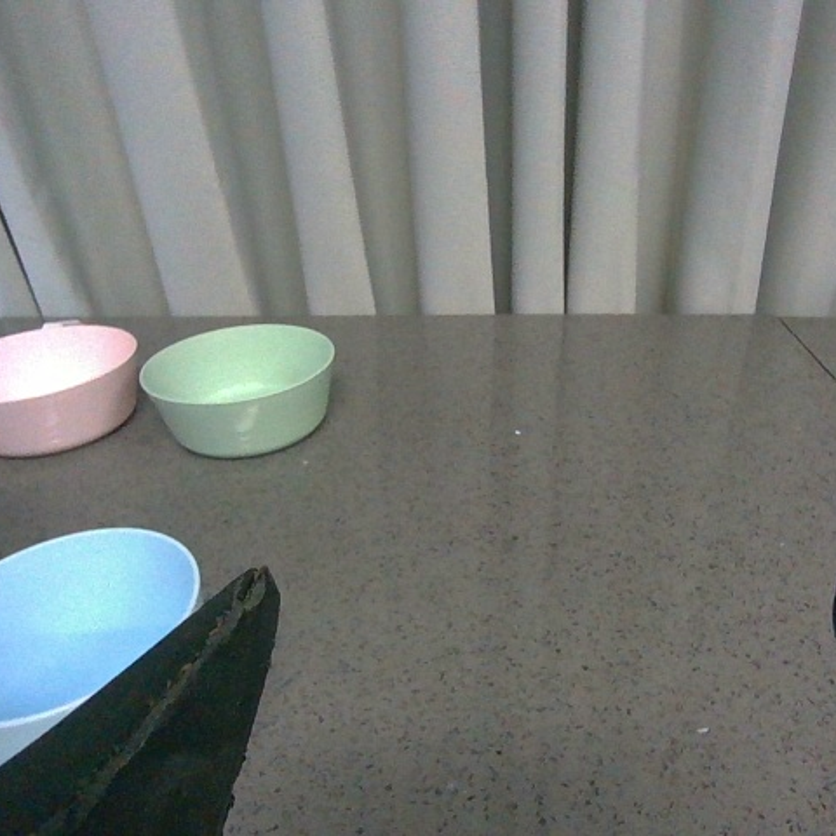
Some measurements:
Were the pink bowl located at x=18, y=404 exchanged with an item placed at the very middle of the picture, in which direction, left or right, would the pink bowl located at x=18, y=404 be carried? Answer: right
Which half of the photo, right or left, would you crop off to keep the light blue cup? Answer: right
